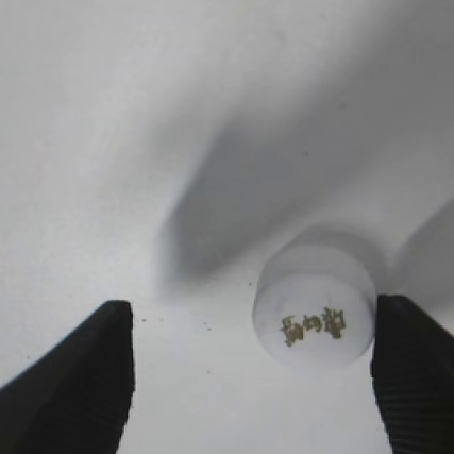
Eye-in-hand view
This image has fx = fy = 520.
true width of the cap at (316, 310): 2.5 centimetres.
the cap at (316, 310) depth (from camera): 10.4 centimetres.
